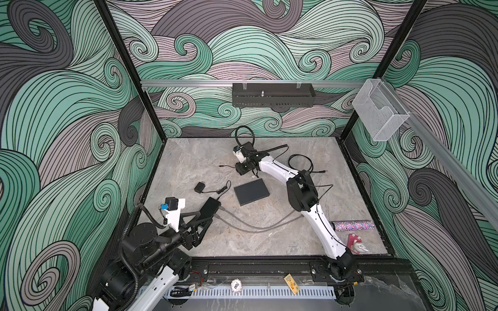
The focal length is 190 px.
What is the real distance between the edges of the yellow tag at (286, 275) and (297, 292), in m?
0.066
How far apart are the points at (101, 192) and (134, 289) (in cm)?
49.1
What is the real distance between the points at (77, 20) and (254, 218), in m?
1.012
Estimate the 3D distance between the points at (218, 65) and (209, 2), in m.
0.250
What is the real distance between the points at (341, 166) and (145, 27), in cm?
121.0
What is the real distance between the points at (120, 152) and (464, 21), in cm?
134.7
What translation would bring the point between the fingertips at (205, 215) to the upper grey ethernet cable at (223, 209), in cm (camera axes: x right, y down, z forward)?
2.2, 7.1, 30.9
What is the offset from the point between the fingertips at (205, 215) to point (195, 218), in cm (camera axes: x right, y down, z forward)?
-3.5, 1.2, 1.2
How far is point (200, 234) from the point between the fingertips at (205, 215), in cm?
7.0
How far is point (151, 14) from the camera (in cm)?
77.2
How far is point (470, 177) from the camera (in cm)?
56.2
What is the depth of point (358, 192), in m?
0.995
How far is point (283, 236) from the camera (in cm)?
85.0
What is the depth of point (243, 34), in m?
0.832
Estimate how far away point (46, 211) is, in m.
0.536
